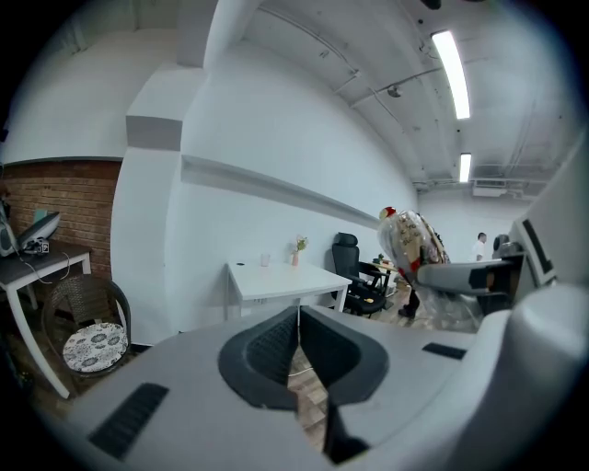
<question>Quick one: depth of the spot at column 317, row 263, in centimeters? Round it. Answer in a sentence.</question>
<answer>From where the picture was taken, the spot at column 317, row 263 is about 163cm away.</answer>
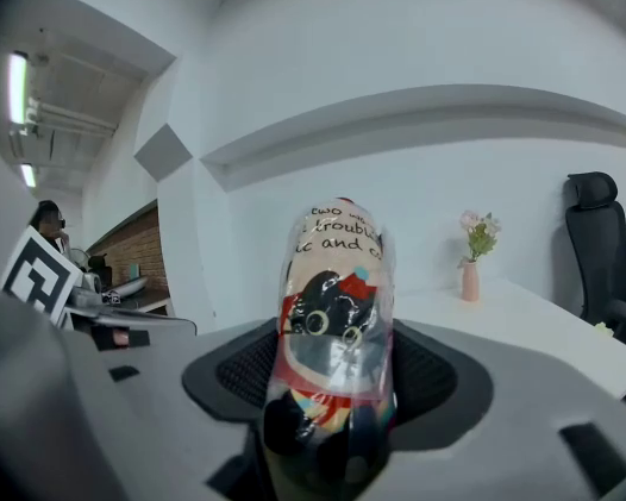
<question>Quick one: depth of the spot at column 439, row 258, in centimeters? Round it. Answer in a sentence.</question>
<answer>From where the picture was taken, the spot at column 439, row 258 is about 60cm away.</answer>
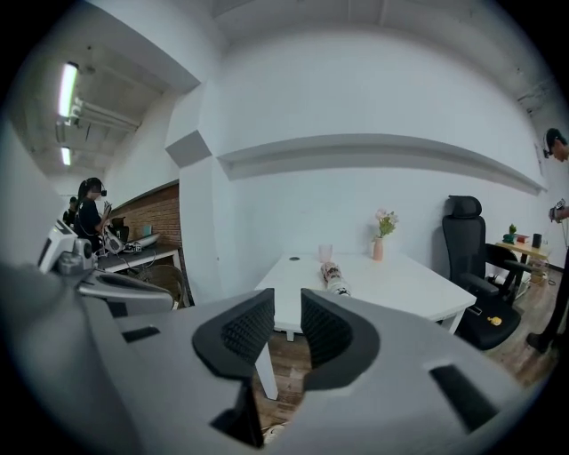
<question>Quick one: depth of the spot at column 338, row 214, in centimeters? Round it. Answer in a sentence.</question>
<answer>From where the picture was taken, the spot at column 338, row 214 is about 85cm away.</answer>
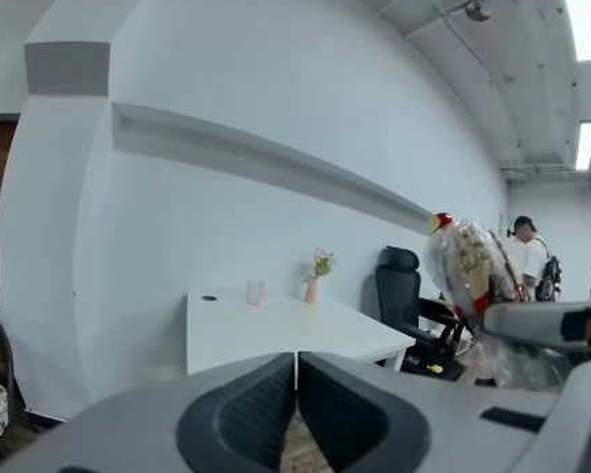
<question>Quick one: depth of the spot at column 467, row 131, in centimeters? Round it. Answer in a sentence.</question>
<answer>From where the picture was taken, the spot at column 467, row 131 is about 207cm away.</answer>
